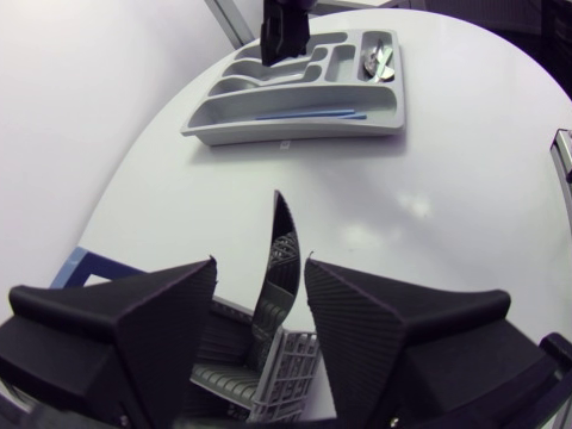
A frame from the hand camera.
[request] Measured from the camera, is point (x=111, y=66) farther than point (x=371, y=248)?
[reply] Yes.
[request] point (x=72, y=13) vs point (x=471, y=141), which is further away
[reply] It's point (x=72, y=13).
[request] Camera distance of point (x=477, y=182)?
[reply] Roughly 0.249 metres.
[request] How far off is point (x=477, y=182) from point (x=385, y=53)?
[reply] About 0.302 metres, straight-line.
